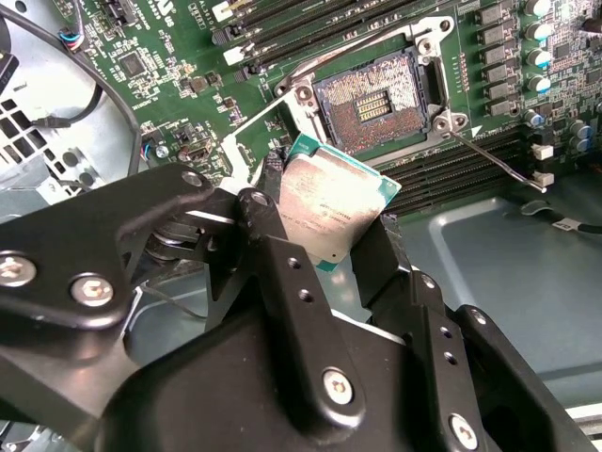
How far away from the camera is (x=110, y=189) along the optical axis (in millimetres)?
88

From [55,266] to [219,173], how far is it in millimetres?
191

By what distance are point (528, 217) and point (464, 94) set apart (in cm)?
9.0

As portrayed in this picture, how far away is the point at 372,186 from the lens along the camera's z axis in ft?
0.463

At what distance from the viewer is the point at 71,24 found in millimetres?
191

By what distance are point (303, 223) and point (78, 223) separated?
0.287 ft

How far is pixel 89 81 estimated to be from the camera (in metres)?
0.225

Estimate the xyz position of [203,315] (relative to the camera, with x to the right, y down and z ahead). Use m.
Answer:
(-0.071, 0.068, 0.275)

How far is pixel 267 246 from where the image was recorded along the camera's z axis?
0.301 feet

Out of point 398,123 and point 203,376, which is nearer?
point 203,376

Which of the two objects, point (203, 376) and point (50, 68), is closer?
point (203, 376)

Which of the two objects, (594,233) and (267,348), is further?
(594,233)

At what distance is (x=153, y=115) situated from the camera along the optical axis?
227mm

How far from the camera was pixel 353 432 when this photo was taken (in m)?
0.061

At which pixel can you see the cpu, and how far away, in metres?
(329, 212), 0.148 metres

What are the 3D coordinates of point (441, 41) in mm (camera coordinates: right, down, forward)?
(77, -99, 201)

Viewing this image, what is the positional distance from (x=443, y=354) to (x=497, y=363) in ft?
0.066

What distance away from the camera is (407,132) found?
22.8cm
